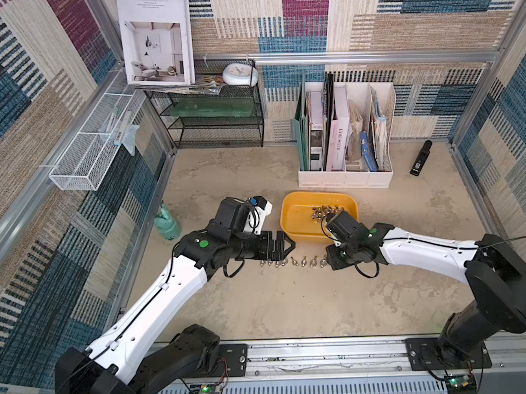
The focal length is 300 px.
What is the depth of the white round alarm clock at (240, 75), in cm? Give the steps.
True span ≈ 10.1 cm
Endpoints: (223, 75), (257, 75)
Span in the image = 257 - 223 = 34 px
Distance from the camera = focal length * true span / span in the image = 300 * 10.1 / 34 = 89.1 cm
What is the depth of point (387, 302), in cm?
84.1
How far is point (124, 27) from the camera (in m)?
0.781
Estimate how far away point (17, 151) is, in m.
0.597
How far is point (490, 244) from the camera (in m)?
0.479
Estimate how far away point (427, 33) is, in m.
0.928
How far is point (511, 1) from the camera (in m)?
0.857
